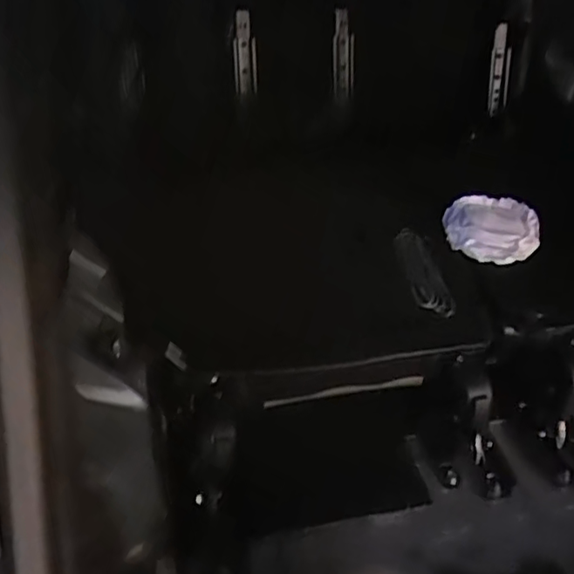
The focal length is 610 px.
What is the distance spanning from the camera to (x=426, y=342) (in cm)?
101.4

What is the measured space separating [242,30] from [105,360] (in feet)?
3.590

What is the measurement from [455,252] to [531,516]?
42.5cm

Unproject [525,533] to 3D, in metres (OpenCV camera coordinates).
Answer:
(0.333, 0.344, 0.859)

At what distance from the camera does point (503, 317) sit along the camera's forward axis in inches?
37.51

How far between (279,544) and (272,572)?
0.125 ft

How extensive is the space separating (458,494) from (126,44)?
1.354m

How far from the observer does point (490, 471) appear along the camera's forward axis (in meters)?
0.920

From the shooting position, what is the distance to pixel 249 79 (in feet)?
5.513

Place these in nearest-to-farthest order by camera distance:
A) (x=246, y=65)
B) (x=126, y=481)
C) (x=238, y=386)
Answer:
(x=126, y=481)
(x=238, y=386)
(x=246, y=65)

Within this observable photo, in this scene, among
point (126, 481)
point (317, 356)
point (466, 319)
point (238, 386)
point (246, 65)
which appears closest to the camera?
point (126, 481)

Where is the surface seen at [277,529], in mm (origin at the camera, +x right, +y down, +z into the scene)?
(-13, 335, 846)

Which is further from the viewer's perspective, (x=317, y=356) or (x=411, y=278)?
(x=317, y=356)

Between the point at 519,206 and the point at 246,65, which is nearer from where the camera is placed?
the point at 519,206

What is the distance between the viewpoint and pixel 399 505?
2.901 feet

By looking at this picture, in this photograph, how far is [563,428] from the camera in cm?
94.8

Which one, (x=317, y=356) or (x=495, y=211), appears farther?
(x=317, y=356)

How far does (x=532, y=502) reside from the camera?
2.929 ft

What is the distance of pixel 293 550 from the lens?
83.1 cm

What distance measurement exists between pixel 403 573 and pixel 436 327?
1.200 ft

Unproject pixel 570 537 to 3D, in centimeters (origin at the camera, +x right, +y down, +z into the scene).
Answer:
(39.5, 35.0, 85.8)

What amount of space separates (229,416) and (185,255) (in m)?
1.284

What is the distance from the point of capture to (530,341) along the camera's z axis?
3.148 ft
